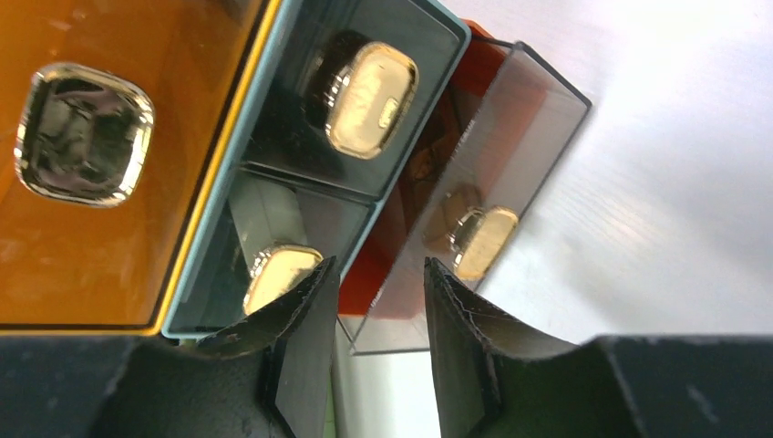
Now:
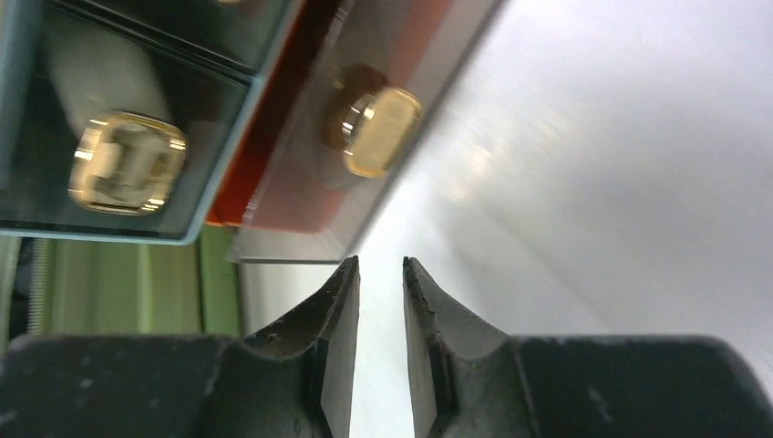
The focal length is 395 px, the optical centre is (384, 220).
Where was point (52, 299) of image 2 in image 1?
hidden
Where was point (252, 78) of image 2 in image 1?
[374, 203]
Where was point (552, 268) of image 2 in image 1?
hidden
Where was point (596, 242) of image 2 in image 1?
hidden
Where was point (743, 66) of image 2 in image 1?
out of view
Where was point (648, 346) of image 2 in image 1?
on the gripper
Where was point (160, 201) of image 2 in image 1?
hidden
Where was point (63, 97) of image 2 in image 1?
[237, 233]
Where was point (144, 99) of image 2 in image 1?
[291, 227]
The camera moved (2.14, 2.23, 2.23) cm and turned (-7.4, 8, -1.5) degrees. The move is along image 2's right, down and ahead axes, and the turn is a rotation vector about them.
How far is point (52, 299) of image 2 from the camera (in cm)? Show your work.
In image 1: hidden, so can't triangulate
Depth by eye ≈ 20.1 cm
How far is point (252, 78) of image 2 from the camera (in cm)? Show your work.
In image 1: (374, 203)
Lens distortion: small
Corrected for the turn = (374, 203) rotated by (7.4, -8, 1.5) degrees = (319, 150)
Shift in y = 150 - 78 = 72 px
Pixels from centre = 150 - 220 = -70 px
Depth = (focal length * move down - pixels from centre * move ahead) / shift = (395 * 2.23 - (-70) * 2.23) / 72 = (880.85 - (-156.1)) / 72 = 1036.95 / 72 = 14.4 cm
